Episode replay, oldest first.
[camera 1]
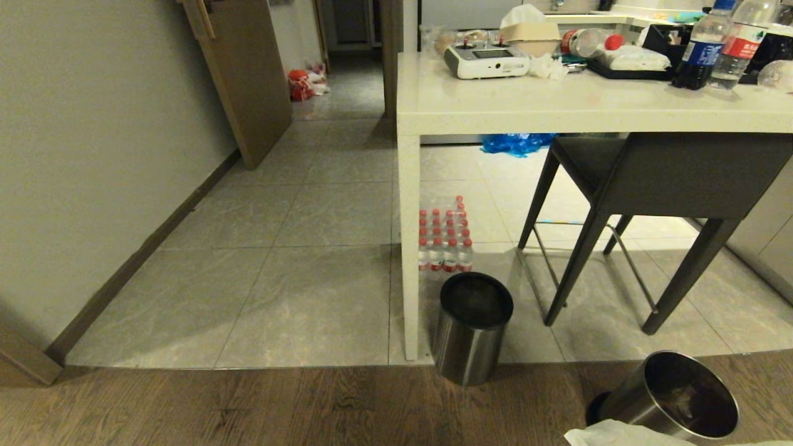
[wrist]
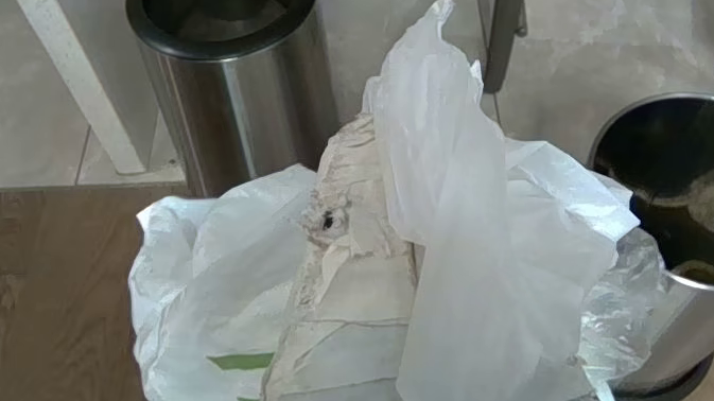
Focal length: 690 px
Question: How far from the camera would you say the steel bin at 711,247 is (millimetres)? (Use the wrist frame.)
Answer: around 718 mm

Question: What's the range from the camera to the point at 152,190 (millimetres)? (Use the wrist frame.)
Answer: around 964 mm

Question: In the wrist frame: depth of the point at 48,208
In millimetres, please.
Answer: around 949 mm

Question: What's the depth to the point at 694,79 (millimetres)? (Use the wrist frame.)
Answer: around 1038 mm

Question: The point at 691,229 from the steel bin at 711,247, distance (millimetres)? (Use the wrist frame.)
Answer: around 27 mm

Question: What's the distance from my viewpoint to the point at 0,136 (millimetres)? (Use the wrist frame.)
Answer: around 1018 mm

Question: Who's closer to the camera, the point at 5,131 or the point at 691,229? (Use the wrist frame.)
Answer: the point at 691,229

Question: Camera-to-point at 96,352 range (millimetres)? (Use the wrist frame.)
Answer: around 837 mm

